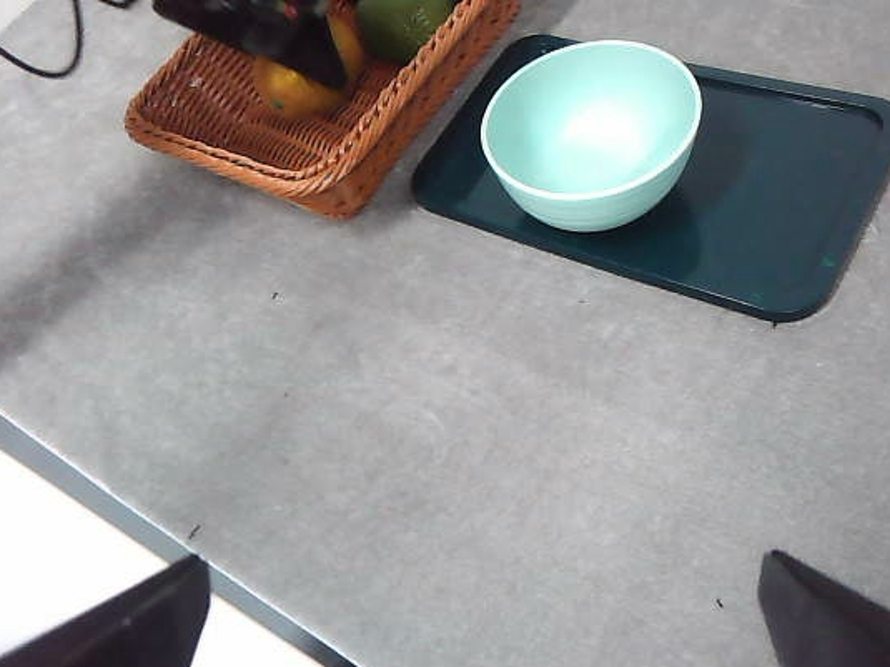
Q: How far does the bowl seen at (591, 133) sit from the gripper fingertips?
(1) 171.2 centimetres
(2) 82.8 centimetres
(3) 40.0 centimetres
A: 3
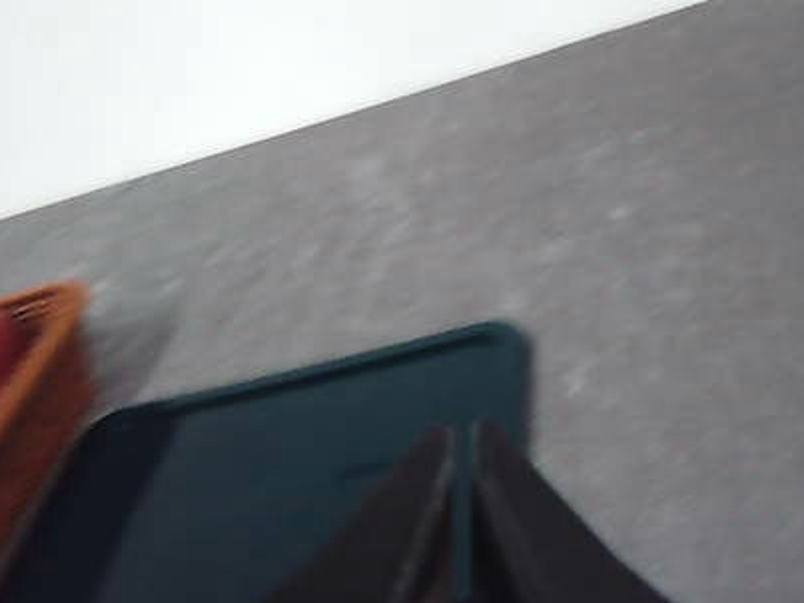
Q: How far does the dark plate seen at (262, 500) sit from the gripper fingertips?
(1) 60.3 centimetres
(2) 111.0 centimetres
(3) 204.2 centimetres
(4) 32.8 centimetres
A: 4
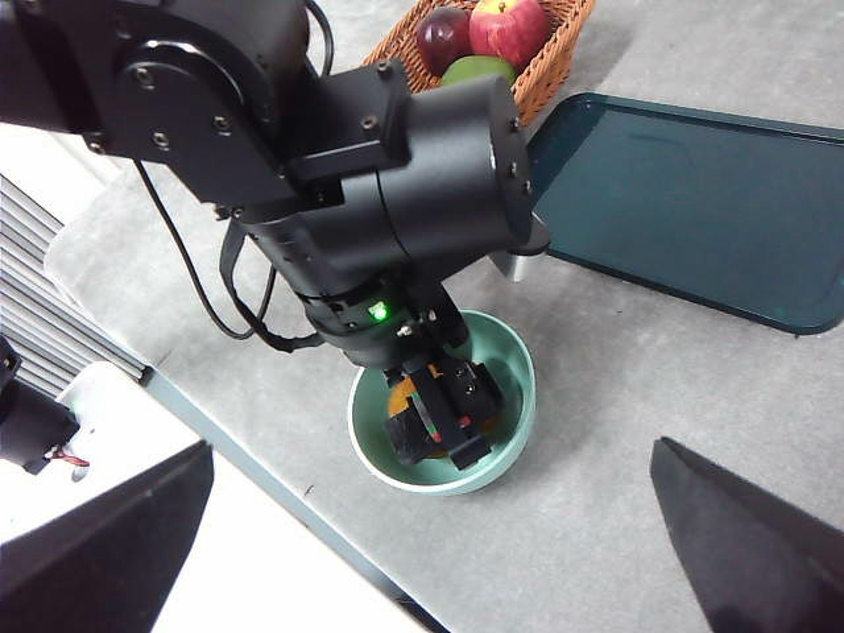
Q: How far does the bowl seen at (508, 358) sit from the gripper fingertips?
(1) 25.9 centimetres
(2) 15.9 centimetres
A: 1
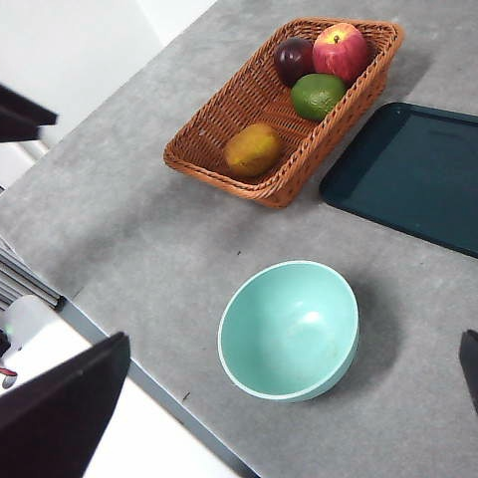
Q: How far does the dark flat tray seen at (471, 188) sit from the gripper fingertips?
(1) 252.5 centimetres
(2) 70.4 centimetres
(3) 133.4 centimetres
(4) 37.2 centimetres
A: 4
